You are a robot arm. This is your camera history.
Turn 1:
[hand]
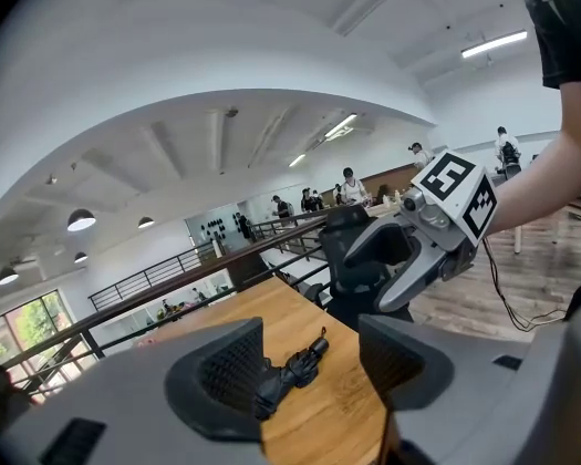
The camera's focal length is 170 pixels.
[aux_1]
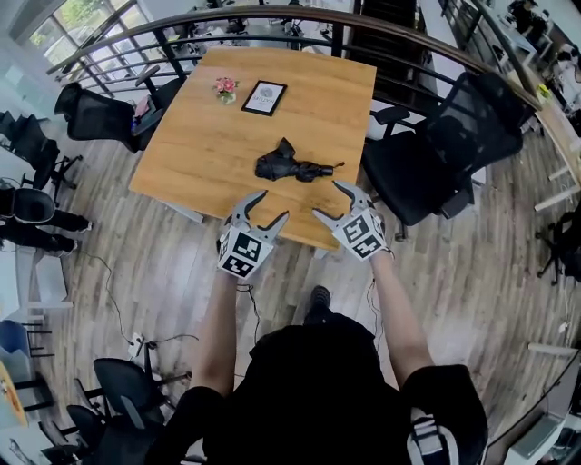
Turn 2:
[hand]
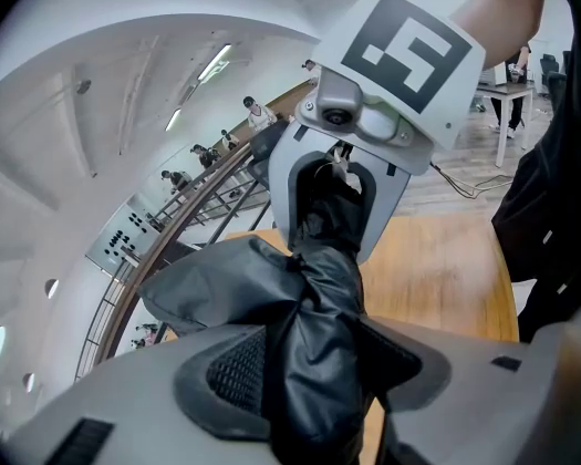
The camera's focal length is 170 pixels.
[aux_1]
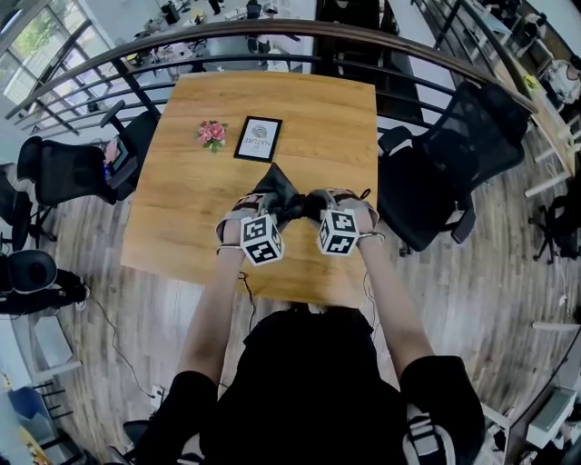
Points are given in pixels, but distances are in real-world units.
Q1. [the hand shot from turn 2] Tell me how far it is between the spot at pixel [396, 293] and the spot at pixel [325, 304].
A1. 25.0 cm

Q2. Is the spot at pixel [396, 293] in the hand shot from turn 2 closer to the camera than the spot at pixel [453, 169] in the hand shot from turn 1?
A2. no

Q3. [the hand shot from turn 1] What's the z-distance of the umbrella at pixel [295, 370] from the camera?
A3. 32.0 cm

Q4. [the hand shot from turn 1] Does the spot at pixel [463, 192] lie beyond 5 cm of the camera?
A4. yes

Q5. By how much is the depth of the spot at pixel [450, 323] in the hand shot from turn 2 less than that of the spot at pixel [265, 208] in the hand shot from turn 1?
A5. 539.6 cm

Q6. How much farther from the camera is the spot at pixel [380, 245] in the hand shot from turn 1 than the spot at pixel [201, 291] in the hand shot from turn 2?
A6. 10.8 cm

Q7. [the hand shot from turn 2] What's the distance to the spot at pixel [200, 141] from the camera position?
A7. 471.2 cm

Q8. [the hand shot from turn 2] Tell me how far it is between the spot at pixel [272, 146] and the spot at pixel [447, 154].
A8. 190.2 cm

